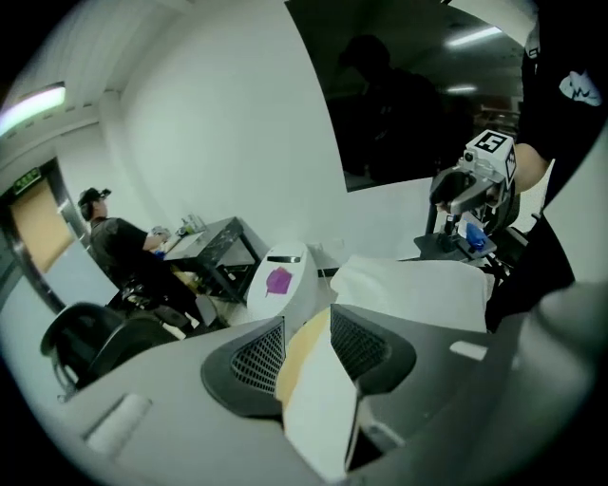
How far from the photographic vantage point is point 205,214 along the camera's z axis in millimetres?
1166

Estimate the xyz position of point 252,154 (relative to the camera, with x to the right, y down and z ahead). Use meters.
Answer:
(-0.355, -0.553, 0.824)

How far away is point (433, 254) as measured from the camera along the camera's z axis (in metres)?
0.562

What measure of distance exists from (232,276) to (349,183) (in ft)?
3.974

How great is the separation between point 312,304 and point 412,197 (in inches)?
42.62

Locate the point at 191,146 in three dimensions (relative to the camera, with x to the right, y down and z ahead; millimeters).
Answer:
(-876, -702, 800)

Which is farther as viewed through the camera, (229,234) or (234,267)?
(234,267)

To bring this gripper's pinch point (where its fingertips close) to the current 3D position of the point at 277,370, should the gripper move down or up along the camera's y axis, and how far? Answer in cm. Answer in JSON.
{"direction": "down", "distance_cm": 4.6}

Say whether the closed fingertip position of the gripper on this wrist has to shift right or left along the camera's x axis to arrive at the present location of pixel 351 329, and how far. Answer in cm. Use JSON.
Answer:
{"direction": "right", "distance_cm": 2.0}

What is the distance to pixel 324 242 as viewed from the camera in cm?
117.5

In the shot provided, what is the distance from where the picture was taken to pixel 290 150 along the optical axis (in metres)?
0.790

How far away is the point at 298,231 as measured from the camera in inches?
44.92

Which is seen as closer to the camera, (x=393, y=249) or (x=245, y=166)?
(x=245, y=166)

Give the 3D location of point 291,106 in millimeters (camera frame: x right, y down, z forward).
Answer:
(-87, -745, 634)

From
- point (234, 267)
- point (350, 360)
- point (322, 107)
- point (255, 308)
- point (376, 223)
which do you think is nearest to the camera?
point (350, 360)

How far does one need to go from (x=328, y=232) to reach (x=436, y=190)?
36.48 inches

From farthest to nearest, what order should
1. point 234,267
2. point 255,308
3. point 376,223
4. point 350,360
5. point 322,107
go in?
point 234,267, point 376,223, point 255,308, point 322,107, point 350,360

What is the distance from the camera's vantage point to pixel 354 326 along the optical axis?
0.075 meters

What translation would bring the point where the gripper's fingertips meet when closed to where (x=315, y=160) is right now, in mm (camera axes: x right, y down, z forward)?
(48, -530, 701)

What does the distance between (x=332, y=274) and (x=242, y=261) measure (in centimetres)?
93.1

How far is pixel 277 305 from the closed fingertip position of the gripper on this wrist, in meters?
0.785

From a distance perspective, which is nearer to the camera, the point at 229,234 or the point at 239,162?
the point at 239,162

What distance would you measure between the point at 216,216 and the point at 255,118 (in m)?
0.884

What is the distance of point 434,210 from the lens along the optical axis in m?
0.596

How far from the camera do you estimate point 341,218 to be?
1026 mm

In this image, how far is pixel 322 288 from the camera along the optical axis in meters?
1.337

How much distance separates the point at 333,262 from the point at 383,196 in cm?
70.1
